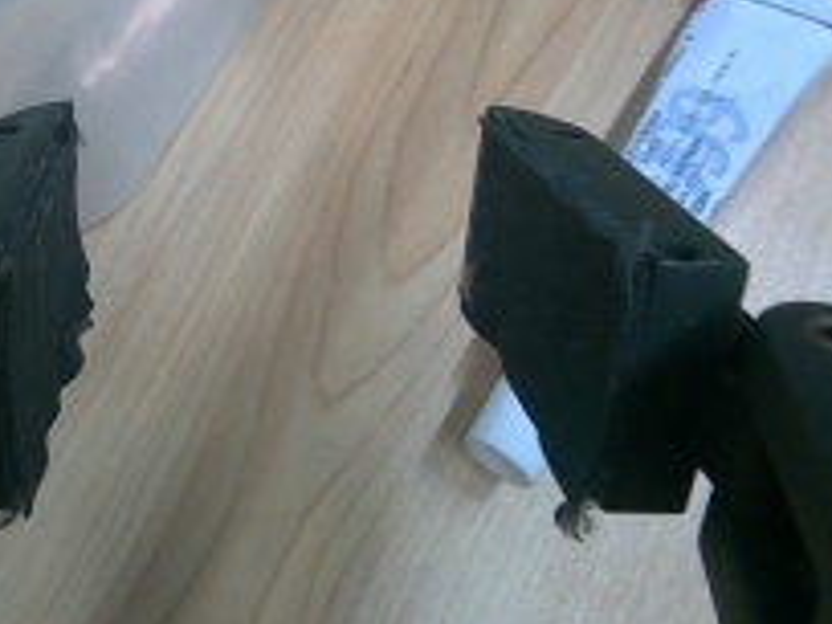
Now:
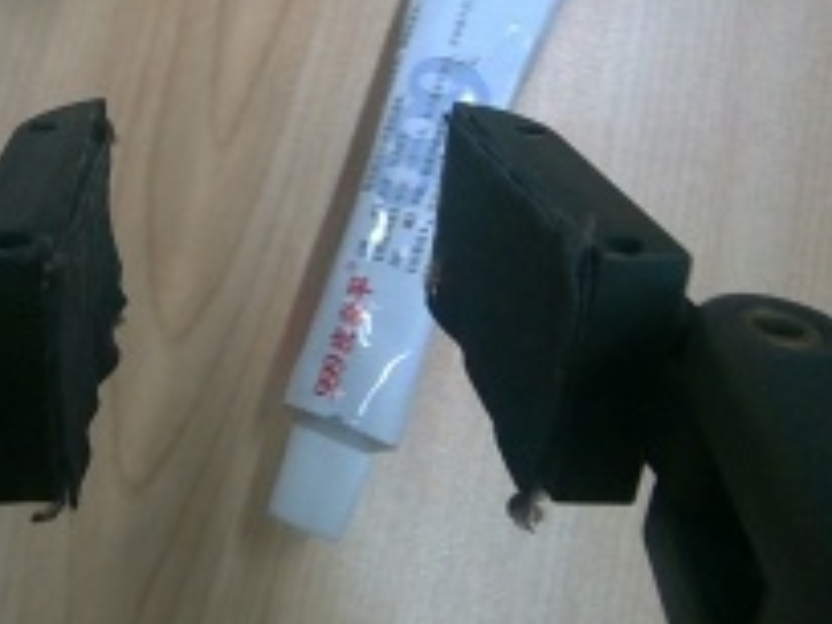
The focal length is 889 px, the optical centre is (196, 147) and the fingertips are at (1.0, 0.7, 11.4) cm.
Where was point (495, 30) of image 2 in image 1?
[758, 77]
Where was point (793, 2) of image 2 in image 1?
out of view
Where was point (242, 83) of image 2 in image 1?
[503, 80]
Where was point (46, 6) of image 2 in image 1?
out of view
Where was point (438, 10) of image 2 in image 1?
[702, 54]
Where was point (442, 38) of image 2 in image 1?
[705, 75]
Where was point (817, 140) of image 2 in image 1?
out of view
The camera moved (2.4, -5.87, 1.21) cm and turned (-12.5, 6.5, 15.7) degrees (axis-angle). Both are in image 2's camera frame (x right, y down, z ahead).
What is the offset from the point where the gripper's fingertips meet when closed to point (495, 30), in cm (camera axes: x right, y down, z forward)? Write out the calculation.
Match in image 1: (758, 77)
Lens distortion: small
With the camera's turn undone = (758, 77) rotated by (12.5, -6.5, -15.7) degrees = (589, -251)
Disparity in y = -251 - 30 = -281 px
Pixels from centre = -251 - 147 = -398 px
Depth = (focal length * move down - pixels from centre * move ahead) / disparity = (889 * (-5.87) - (-398) * 1.21) / (-281) = (-5218.43 - (-481.58)) / (-281) = -4736.85 / (-281) = 16.9 cm
Right of the camera = (x - centre x) * depth / focal length = (495 - 196) * 16.9 / 889 = 5.7 cm
Down from the camera = (y - centre y) * depth / focal length = (30 - 147) * 16.9 / 889 = -2.2 cm
From the fingertips = (right, down, depth) - fingertips = (5.7, -2.2, 16.9) - (1.0, 0.7, 11.4) = (4.7, -2.9, 5.5) cm
Would closing now pinch that exact spot? no
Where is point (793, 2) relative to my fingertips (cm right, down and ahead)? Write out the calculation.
Match in image 1: out of view, so can't triangulate
Depth: about 17.9 cm
Right of the camera: about 12.2 cm
Down from the camera: about -3.0 cm
From the fingertips = (right, down, depth) - fingertips = (12.2, -3.0, 17.9) - (1.0, 0.7, 11.4) = (11.2, -3.7, 6.5) cm
Would closing now pinch that exact spot? no
